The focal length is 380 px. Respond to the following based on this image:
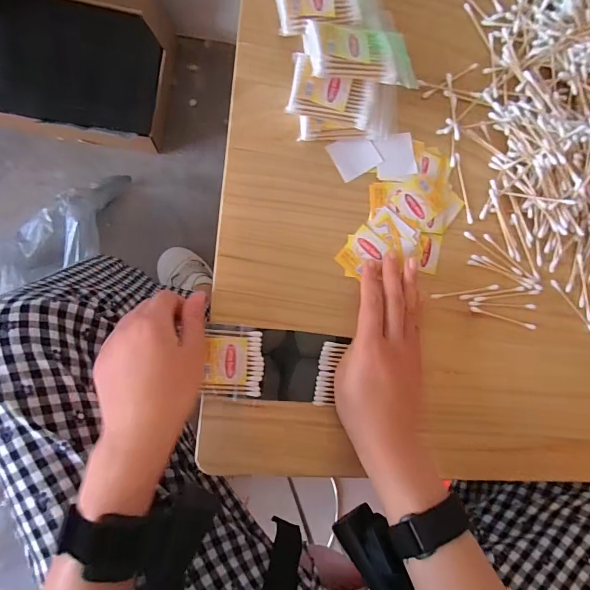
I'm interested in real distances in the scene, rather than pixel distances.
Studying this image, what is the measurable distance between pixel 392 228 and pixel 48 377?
12.62 inches

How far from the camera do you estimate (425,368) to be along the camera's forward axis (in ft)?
1.195

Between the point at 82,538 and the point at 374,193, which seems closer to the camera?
the point at 82,538

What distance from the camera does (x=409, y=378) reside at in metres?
0.329

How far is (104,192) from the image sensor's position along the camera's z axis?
69.6 centimetres

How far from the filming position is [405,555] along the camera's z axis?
279 millimetres

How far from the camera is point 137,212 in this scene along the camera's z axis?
82.5 cm

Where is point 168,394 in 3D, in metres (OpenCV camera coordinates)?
(-0.090, 0.070, 0.272)

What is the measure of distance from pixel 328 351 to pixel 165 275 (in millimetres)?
559

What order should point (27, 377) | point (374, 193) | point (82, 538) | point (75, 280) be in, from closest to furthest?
1. point (82, 538)
2. point (27, 377)
3. point (374, 193)
4. point (75, 280)

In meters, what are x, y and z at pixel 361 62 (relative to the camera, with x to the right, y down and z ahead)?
(0.056, -0.196, 0.323)

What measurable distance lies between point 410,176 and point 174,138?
71.1 centimetres

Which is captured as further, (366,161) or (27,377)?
(366,161)

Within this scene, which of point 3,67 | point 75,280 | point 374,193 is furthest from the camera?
point 3,67

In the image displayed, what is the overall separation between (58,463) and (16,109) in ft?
2.511

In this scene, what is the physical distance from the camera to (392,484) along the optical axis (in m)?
0.294

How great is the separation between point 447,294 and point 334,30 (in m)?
0.254

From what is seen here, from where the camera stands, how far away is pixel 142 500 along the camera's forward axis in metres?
0.249

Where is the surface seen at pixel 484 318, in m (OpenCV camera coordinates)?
(0.188, 0.024, 0.380)

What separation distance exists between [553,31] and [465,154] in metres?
0.144

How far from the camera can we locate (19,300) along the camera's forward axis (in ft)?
1.098

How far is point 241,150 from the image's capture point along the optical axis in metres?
0.350

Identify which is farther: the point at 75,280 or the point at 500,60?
the point at 75,280
